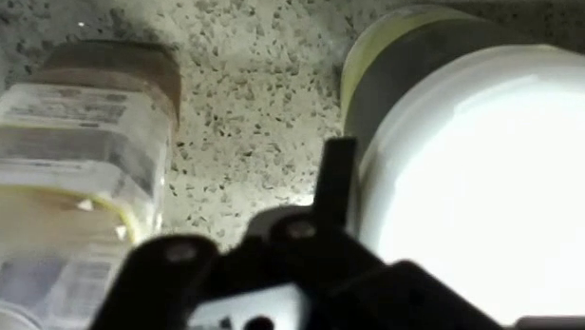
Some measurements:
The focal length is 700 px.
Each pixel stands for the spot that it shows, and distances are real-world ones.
| distance the spot at (416, 218) to the spot at (128, 234) | 7.7 cm |
| spatial distance the spot at (210, 251) to the spot at (193, 265) | 0.5 cm |
| the spot at (210, 251) z distance from camera | 11.6 cm |
